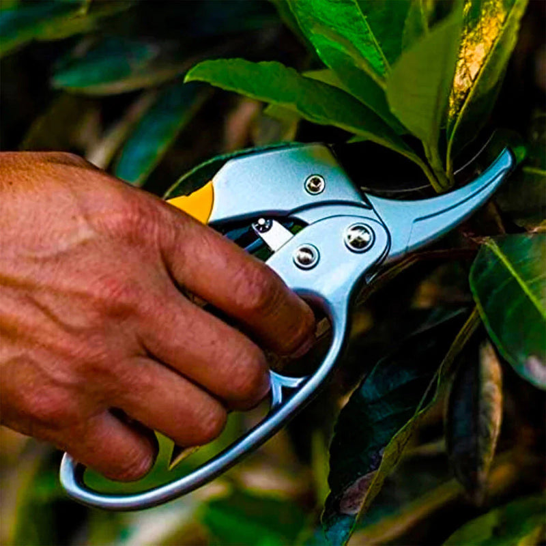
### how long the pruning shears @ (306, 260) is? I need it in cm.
19.5 centimetres

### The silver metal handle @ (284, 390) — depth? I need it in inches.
25.7 inches

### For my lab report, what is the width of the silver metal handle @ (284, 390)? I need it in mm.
50 millimetres

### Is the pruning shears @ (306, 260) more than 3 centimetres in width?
yep

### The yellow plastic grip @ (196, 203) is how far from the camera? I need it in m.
0.666 metres

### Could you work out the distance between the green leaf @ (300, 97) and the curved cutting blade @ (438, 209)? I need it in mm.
65 millimetres

